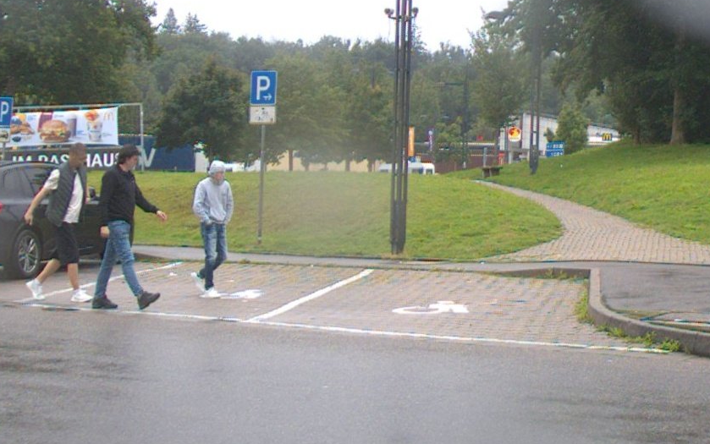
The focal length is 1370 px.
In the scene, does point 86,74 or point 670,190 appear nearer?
point 670,190

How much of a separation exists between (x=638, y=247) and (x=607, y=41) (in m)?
28.0

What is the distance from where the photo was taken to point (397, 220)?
76.5ft

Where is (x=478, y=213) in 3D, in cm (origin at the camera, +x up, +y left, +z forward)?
(15, -239, 2636)

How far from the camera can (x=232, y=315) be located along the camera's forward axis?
1554 centimetres

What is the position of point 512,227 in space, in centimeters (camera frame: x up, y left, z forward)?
(-9, -289, 2503)

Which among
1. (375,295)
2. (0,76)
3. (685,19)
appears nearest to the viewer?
(375,295)

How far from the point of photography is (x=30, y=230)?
67.0ft

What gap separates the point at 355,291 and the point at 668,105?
34.0 meters

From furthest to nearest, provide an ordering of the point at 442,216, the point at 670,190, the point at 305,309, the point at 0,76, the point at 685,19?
1. the point at 0,76
2. the point at 685,19
3. the point at 670,190
4. the point at 442,216
5. the point at 305,309

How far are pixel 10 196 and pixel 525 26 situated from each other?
27.7 metres

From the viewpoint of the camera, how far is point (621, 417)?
8553mm

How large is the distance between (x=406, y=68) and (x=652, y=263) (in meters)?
5.85

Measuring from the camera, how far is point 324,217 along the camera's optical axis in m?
28.0

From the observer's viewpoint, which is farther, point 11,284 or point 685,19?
point 685,19

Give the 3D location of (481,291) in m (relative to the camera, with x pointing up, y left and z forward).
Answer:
(-0.85, -1.60, 17.43)

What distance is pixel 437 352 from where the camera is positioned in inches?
469

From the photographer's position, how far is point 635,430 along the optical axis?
7.82 metres

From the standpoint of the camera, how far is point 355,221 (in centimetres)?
2735

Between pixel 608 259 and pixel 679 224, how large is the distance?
19.2 feet

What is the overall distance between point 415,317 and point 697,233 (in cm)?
1067

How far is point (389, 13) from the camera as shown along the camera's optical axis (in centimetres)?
2315

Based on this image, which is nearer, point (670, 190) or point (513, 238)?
point (513, 238)
